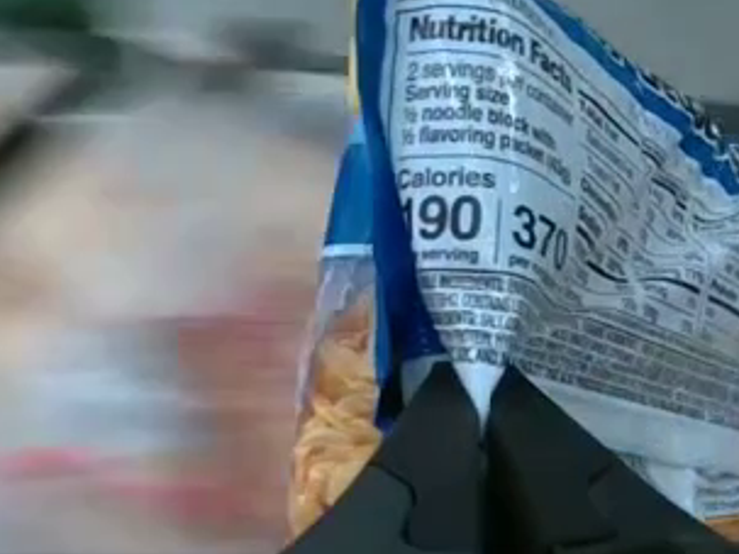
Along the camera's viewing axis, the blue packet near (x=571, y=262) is 11.7 centimeters out.
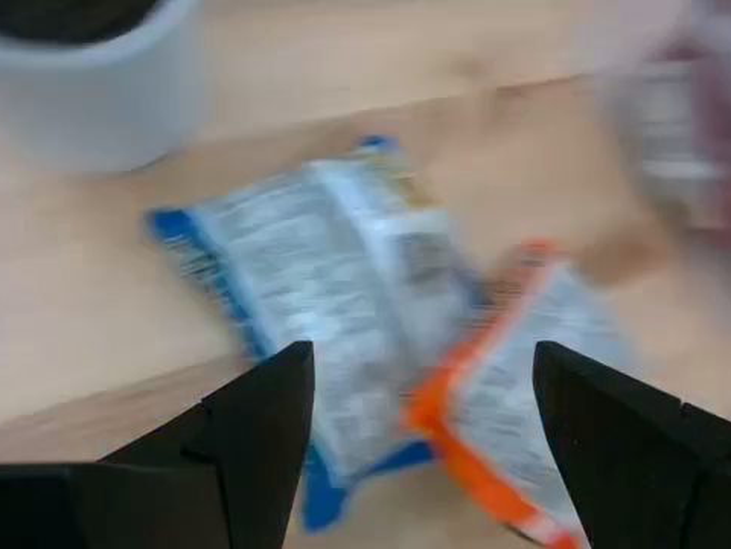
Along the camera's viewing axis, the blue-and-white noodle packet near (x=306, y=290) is 18.7 centimeters out.
